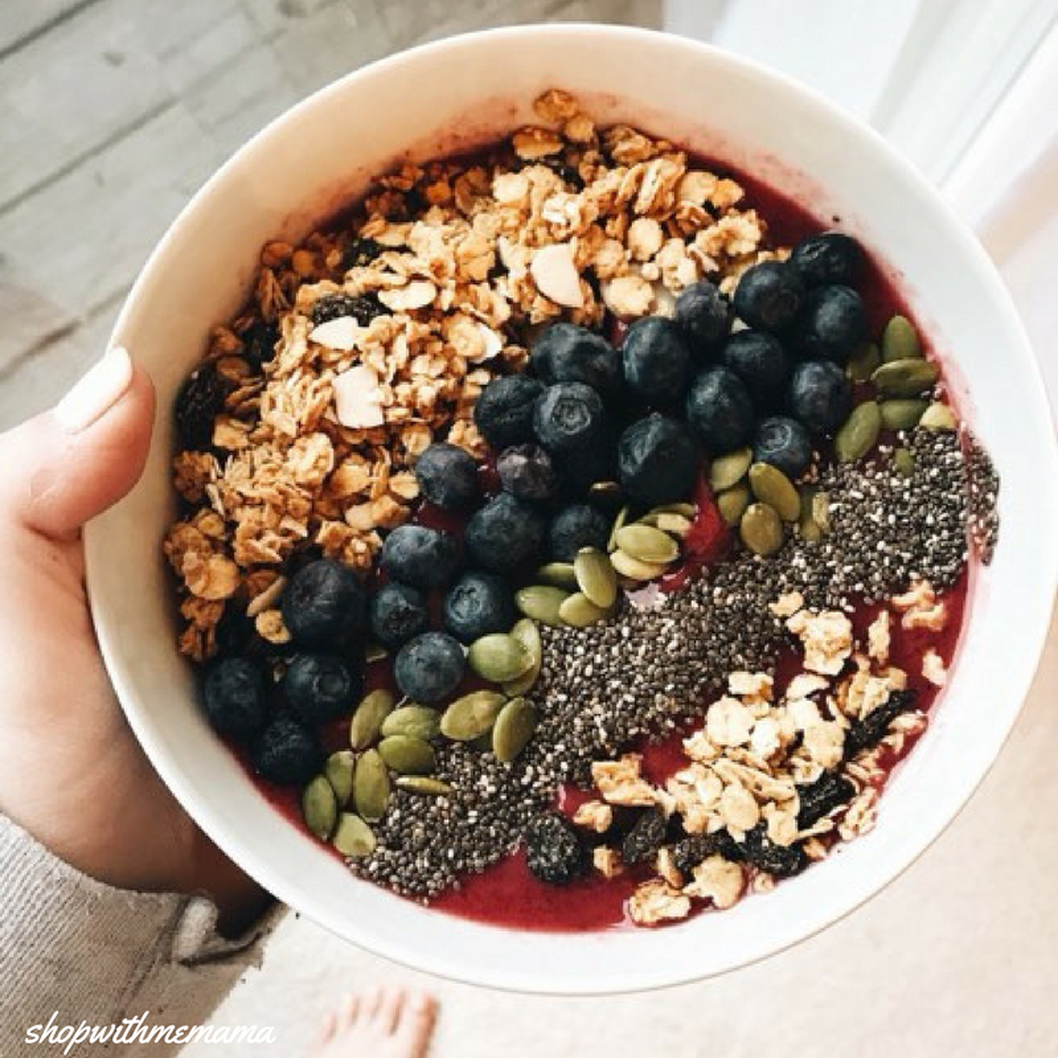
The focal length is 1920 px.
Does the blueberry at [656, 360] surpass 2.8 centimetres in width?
No.
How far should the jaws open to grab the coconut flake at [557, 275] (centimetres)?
The true width of the coconut flake at [557, 275] is 0.7 centimetres.
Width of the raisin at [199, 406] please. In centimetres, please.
To fit around the raisin at [199, 406], the fingers should spread 0.7 centimetres.
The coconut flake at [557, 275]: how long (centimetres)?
The span of the coconut flake at [557, 275] along its longest direction is 1.1 centimetres.
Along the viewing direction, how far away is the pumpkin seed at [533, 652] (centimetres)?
From where the picture was taken, the pumpkin seed at [533, 652] is about 31.7 centimetres away.
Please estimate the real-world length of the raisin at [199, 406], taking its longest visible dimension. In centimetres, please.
Physically, the raisin at [199, 406] is about 1.4 centimetres in length.
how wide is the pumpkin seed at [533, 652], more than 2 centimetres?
No.
